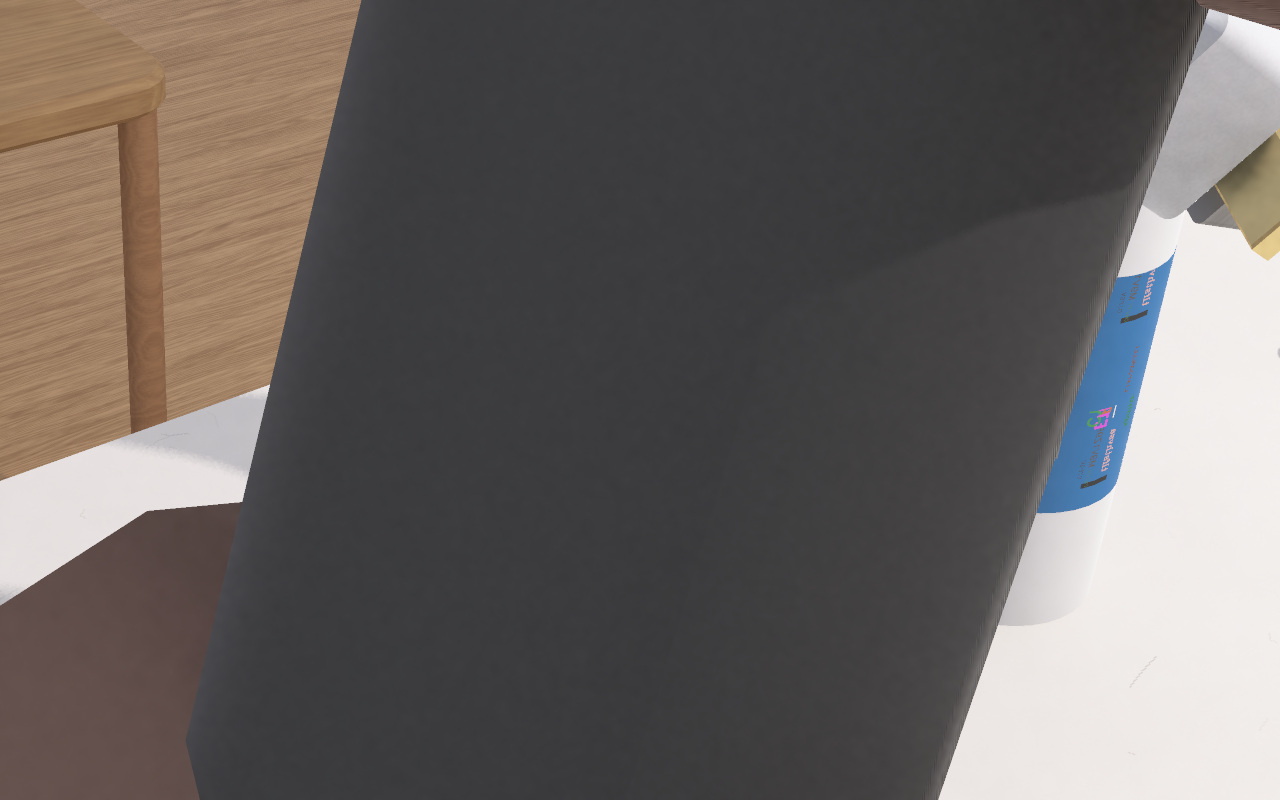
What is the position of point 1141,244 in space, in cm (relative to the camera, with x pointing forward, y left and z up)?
(56.6, -12.9, 4.0)

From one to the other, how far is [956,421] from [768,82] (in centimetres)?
3.4

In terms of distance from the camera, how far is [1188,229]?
851 millimetres

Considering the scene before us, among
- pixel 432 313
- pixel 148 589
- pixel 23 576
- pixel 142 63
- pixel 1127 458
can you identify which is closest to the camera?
pixel 432 313

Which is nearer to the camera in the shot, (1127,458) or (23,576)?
(23,576)

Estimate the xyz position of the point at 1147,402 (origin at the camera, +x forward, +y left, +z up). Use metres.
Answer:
(0.740, -0.171, -0.001)

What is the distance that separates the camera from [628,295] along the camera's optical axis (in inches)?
6.84

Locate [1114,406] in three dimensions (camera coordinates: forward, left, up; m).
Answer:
(0.596, -0.129, -0.002)

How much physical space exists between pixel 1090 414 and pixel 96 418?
60.53 inches

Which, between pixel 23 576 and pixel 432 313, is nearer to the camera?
pixel 432 313

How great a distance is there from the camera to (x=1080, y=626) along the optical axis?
24.89 inches

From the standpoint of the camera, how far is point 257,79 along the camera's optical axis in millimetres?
2631

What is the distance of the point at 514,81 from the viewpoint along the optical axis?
0.175m

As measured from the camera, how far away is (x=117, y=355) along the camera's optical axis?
2.093 m

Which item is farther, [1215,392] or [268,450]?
[1215,392]

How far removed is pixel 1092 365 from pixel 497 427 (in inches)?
16.74

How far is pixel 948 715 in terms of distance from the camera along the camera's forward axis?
0.657 ft

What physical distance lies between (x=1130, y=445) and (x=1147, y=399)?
0.103 feet

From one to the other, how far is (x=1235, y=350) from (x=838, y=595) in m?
0.623

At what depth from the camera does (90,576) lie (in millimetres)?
229

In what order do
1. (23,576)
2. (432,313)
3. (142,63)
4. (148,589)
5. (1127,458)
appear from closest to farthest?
(432,313) < (148,589) < (23,576) < (1127,458) < (142,63)

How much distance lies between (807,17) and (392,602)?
6.0 cm

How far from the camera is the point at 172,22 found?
2748 mm
